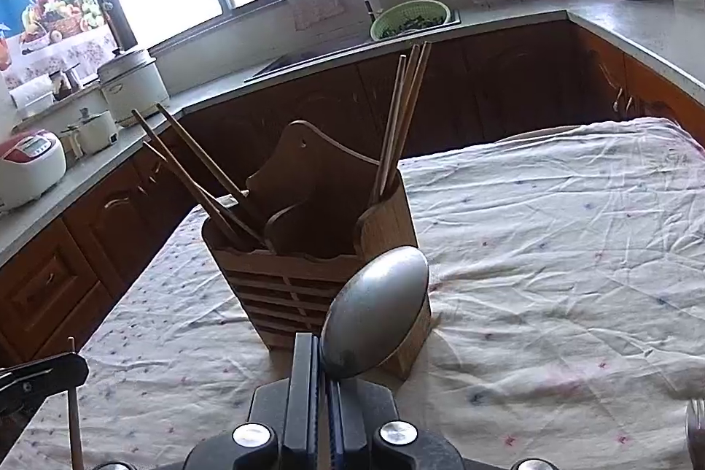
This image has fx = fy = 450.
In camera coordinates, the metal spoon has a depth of four inches.
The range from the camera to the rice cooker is forty-five inches.
